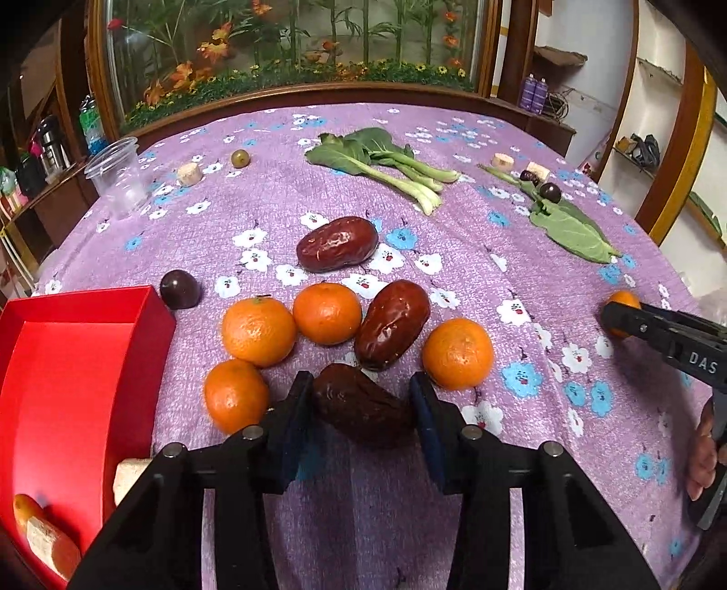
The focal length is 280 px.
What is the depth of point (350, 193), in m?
0.23
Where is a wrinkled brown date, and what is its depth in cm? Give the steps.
Pixel: (341, 242)
Endpoints: (297, 253), (378, 234)
Span in pixels = √((378 - 297)² + (253 - 234)²) = 83 px
Physical span ≈ 5.1 cm
Depth = focal length · physical span / span in pixels = 280 · 5.1 / 83 = 17.2 cm
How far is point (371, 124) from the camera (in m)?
0.38
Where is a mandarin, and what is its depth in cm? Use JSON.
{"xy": [458, 355], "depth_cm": 11.3}
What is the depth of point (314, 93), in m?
0.89
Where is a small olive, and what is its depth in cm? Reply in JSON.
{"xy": [241, 158], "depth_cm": 27.3}
